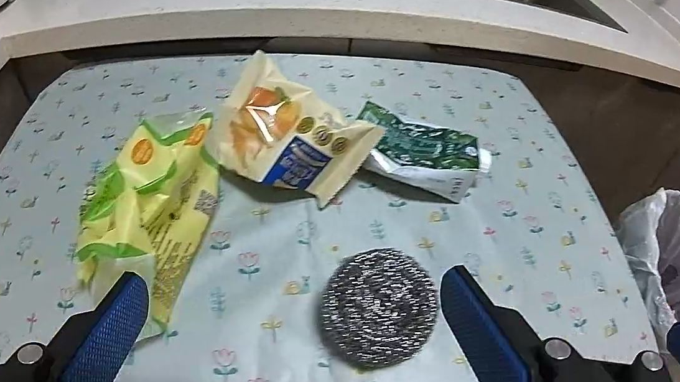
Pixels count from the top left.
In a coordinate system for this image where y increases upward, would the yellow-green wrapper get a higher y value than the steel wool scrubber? yes
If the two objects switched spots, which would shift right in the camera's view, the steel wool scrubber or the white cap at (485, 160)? the steel wool scrubber
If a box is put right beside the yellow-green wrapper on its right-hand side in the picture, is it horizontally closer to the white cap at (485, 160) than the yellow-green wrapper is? yes
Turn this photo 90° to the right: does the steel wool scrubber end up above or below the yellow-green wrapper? below
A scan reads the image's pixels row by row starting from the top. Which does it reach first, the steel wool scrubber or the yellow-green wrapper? the yellow-green wrapper
